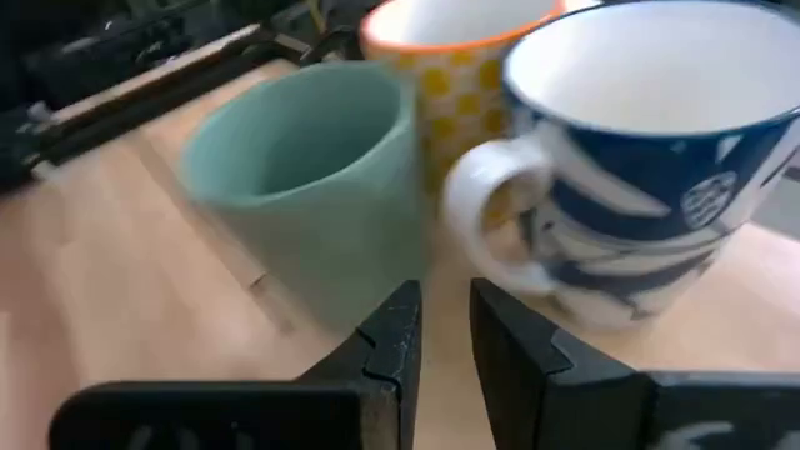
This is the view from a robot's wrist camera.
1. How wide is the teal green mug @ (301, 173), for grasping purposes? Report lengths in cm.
10.6
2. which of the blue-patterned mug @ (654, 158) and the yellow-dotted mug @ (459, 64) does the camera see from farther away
yellow-dotted mug
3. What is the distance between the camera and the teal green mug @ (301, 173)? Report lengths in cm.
19.6
